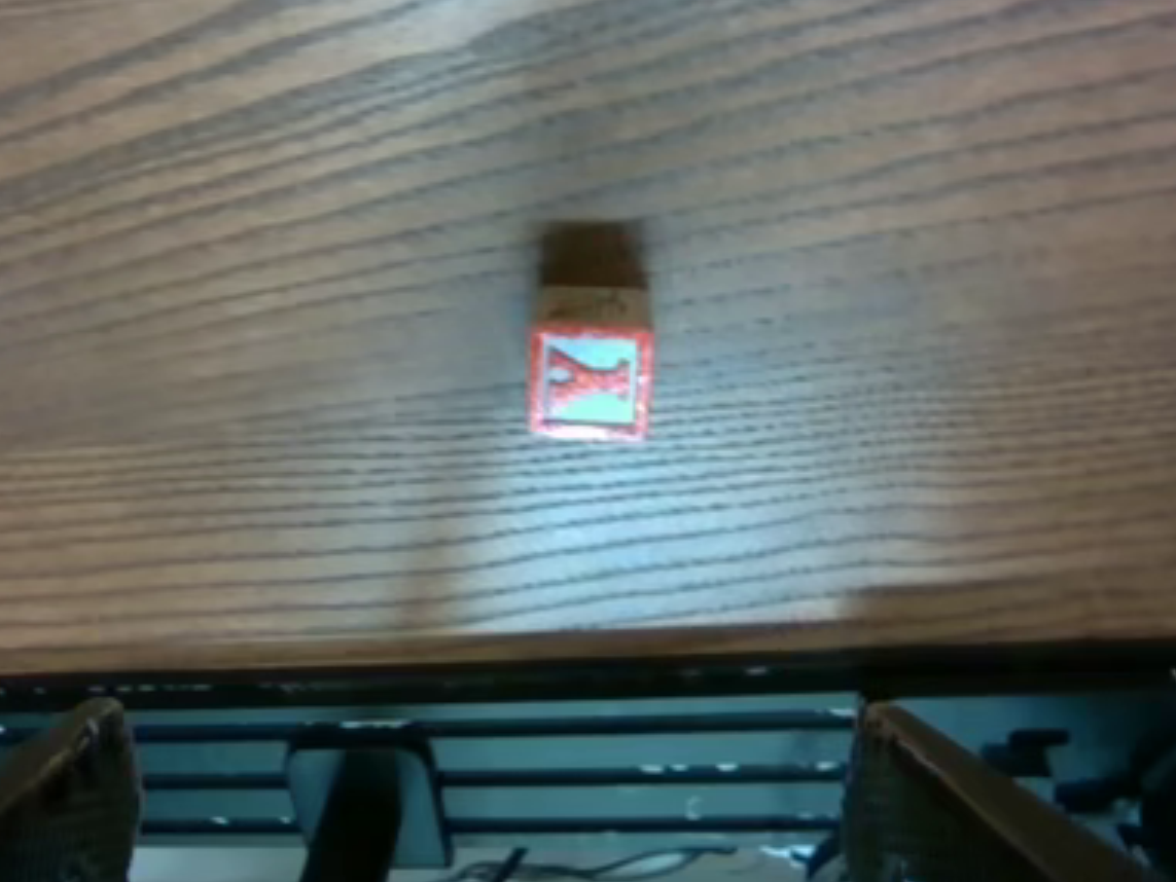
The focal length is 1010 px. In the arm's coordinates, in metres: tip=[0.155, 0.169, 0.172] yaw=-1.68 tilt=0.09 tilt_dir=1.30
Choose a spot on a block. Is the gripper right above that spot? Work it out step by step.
Block: at (594, 365)
Going straight down, the gripper lands at: (550, 243)
Error right in the image ≈ 0.011 m
Error up in the image ≈ -0.021 m
Image right, in the arm's axes = (cos(yaw), sin(yaw)) = (cos(-1.68), sin(-1.68)) = (-0.109, -0.994)
Image up, in the arm's axes = (-sin(yaw), cos(yaw)) = (0.994, -0.109)
Move = error right · image right + error up · image up = 0.011 · (-0.109, -0.994) + (-0.021) · (0.994, -0.109) = (-0.022, -0.009) m
Target = tip + move = (0.155, 0.169) + (-0.022, -0.009) = (0.133, 0.160) m
Distance to move = √((-0.022)² + (-0.009)²) = 0.024 m
Lined up (within 0.02 m)? 0.024 ≥ 0.02, so no
